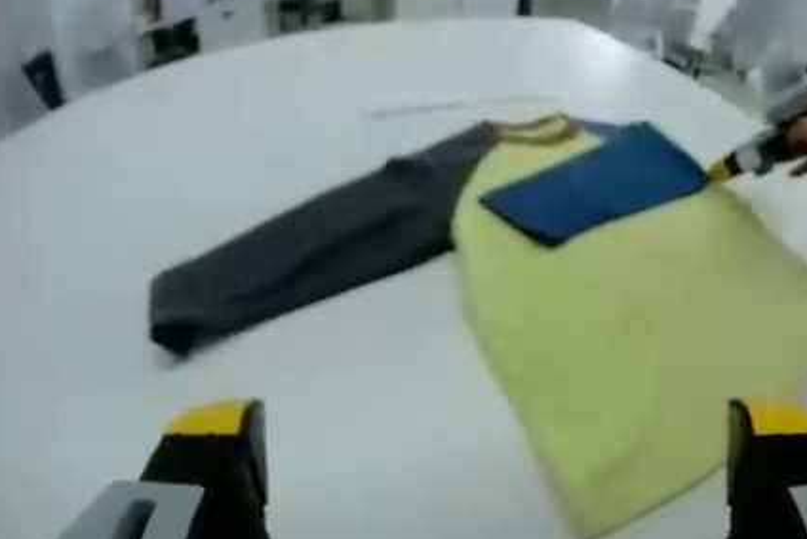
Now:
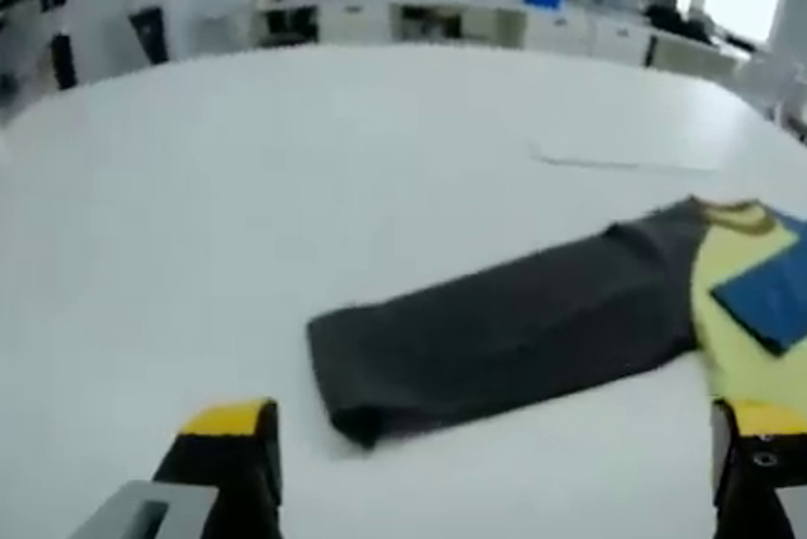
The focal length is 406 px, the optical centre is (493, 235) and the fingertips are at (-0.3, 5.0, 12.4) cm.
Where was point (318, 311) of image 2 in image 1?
[166, 270]
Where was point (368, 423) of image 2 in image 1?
[179, 338]
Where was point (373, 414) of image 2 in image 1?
[181, 331]
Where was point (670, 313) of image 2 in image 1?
[430, 223]
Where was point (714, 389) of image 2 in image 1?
[465, 282]
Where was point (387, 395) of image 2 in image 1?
[181, 314]
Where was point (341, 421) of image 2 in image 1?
[160, 341]
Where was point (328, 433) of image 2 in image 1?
[159, 354]
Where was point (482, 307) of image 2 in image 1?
[271, 242]
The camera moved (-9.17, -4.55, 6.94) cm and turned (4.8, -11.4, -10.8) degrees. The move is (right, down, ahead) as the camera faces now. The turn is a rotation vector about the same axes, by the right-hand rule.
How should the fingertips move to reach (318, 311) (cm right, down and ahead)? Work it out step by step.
Match in image 1: (166, 270)
Lens distortion: too large to triangulate
Depth by eye ≈ 25.7 cm
Right of the camera ≈ -12.0 cm
Down from the camera ≈ 5.2 cm
From the fingertips = (right, down, depth) − fingertips = (-12.0, 5.2, 25.7) − (-0.3, 5.0, 12.4) = (-11.7, 0.2, 13.3) cm
Is that point where the fingertips would close? no
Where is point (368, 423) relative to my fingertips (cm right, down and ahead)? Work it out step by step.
Match in image 1: (179, 338)
Lens distortion: too large to triangulate
Depth by eye ≈ 18.6 cm
Right of the camera ≈ -6.5 cm
Down from the camera ≈ 9.7 cm
From the fingertips = (right, down, depth) − fingertips = (-6.5, 9.7, 18.6) − (-0.3, 5.0, 12.4) = (-6.2, 4.7, 6.2) cm
Is that point where the fingertips would close? no
